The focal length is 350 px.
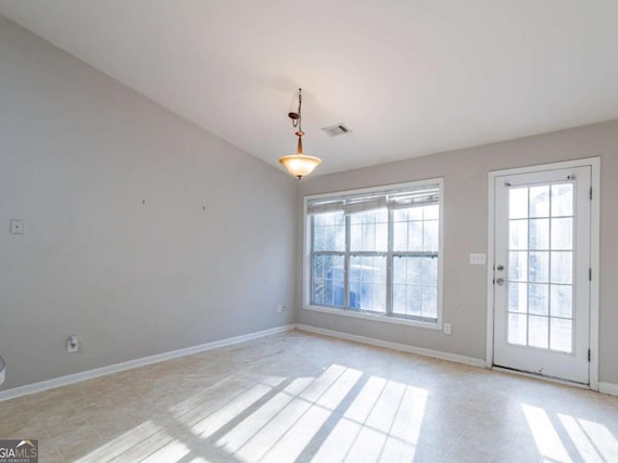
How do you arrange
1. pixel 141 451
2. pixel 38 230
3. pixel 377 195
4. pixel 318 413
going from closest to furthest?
1. pixel 141 451
2. pixel 318 413
3. pixel 38 230
4. pixel 377 195

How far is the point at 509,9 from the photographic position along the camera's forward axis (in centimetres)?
218

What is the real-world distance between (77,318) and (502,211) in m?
4.47

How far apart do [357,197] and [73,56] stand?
360 centimetres

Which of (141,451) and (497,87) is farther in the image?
(497,87)

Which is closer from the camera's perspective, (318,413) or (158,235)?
(318,413)

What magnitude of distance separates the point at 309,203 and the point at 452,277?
8.21 ft

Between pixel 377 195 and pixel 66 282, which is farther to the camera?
pixel 377 195

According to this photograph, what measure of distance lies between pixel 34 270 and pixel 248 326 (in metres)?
2.57

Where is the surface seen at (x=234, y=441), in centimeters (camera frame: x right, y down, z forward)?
(-50, 140, 233)

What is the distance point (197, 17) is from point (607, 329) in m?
4.43

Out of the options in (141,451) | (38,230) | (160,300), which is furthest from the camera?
(160,300)

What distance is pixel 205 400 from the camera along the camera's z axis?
2.95m

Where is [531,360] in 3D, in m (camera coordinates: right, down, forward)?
(2.26, 1.31, 3.51)

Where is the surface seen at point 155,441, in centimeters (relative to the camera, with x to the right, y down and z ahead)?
(-101, 139, 233)

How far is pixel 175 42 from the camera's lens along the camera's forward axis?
3.06m

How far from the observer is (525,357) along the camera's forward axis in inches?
140

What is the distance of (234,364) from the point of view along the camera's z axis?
3848 mm

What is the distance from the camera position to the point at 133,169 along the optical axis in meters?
3.86

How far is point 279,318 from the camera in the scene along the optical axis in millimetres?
5389

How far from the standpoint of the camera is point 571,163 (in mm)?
3325

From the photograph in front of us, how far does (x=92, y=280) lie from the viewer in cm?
354

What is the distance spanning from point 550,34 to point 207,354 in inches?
174
